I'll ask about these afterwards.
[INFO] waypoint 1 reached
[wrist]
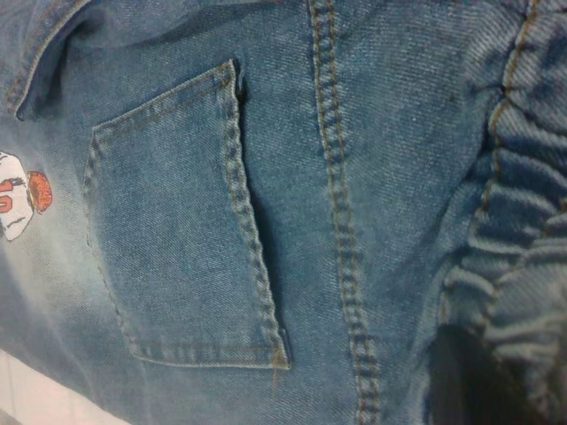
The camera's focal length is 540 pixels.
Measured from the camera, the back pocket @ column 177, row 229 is 242 millimetres away.
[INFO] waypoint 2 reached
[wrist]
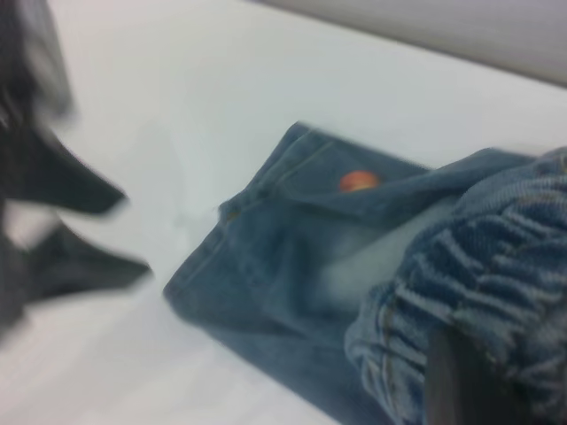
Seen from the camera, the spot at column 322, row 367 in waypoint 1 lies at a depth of 202 millimetres.
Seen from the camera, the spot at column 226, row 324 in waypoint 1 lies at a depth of 231 millimetres.
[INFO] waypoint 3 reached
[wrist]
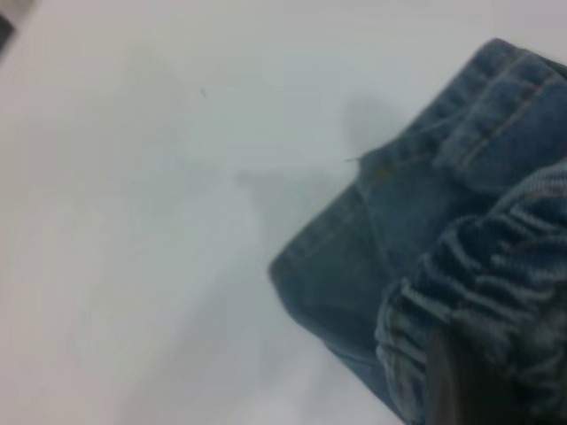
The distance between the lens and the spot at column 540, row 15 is 275 millimetres.
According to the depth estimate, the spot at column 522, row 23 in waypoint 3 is 278 millimetres from the camera.
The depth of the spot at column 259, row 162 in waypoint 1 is 201 millimetres.
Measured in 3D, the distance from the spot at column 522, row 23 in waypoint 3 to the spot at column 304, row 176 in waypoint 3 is 138 millimetres.
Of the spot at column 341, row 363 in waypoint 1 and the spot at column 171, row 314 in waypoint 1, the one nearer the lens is the spot at column 341, row 363 in waypoint 1.
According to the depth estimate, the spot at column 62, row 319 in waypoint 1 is 340 millimetres from the camera.
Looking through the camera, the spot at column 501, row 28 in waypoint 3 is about 283 millimetres away.
